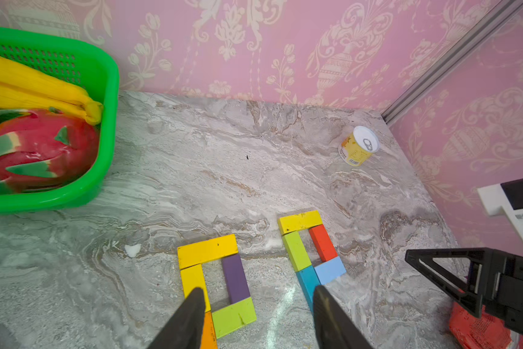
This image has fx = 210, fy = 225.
Operator: Which sits closer to the camera, the lime green block at pixel (234,316) or the red block at pixel (327,253), in this frame?
Robot: The lime green block.
Operator: Tell me how far into the scene the purple block at pixel (236,282) sits, measured from the camera. Answer in inches.
Robot: 12.2 in.
Operator: longest dimension the lime green block at pixel (234,316)
Answer in inches.
Robot: 2.3 in.
